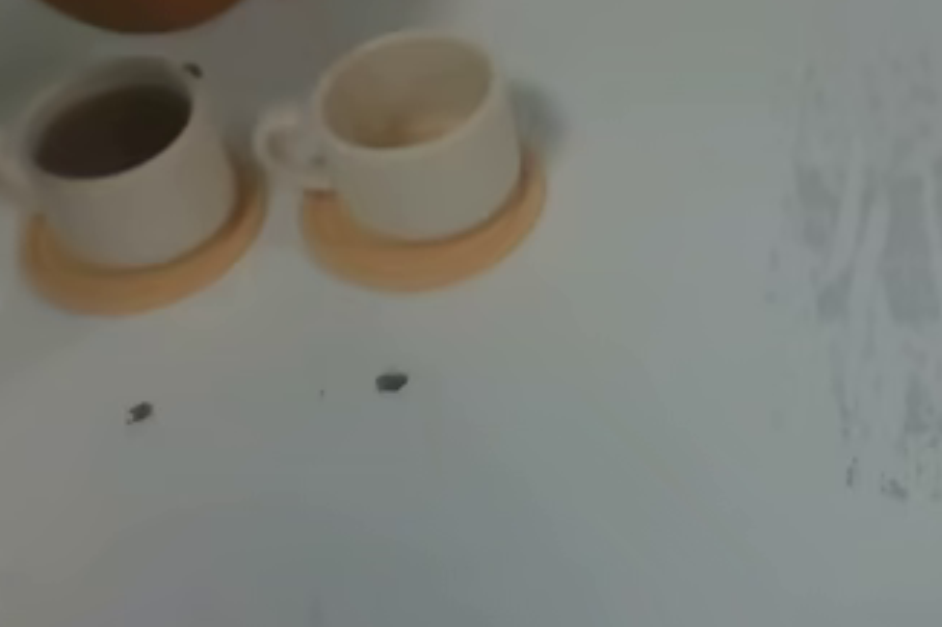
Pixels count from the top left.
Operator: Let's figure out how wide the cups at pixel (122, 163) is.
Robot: 5.5 centimeters.
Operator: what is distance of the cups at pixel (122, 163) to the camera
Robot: 52.0 centimeters.
